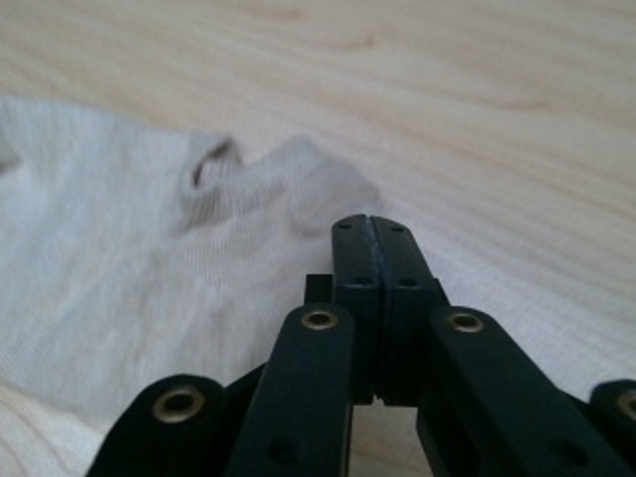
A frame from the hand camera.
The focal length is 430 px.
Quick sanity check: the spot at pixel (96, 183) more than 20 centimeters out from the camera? no
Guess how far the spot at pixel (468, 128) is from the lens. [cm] 13.9 centimeters
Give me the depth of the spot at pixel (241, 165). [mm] 138 millimeters
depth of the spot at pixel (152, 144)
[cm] 14.5 centimeters
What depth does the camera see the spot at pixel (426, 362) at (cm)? 7.4 centimeters
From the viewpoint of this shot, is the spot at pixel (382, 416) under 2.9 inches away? no
